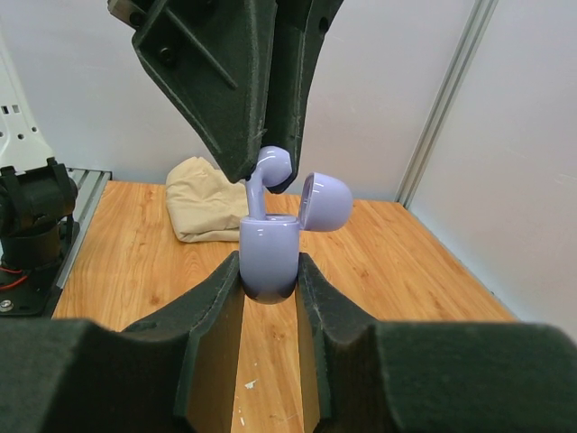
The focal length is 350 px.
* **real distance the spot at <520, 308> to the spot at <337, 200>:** 26.7 inches
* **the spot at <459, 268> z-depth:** 28.1 inches
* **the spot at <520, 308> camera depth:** 24.8 inches
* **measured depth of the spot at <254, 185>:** 5.1 inches
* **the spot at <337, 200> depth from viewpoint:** 4.7 inches
